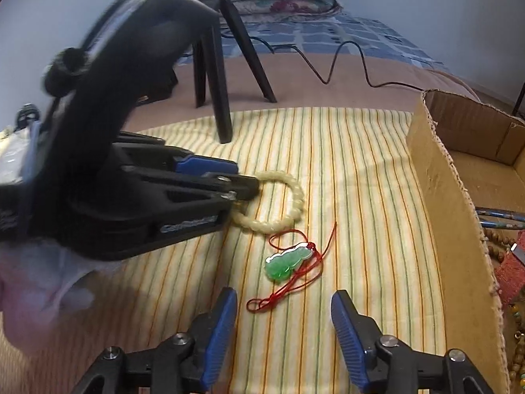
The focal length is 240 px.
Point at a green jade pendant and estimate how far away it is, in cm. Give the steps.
Pixel: (284, 262)
Opposite edges: (265, 273), (312, 253)
Apparent size = √((312 − 265)² + (273 − 253)²) = 51 px
Actual size ≈ 3.1 cm
Distance from the camera = focal length × actual size / apparent size = 240 × 3.1 / 51 = 14.6 cm
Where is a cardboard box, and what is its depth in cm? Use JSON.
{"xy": [473, 154], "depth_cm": 18.8}
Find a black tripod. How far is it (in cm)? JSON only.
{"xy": [210, 61], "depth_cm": 18.3}
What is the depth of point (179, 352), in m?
0.069
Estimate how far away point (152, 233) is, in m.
0.082
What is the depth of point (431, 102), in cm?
16.2
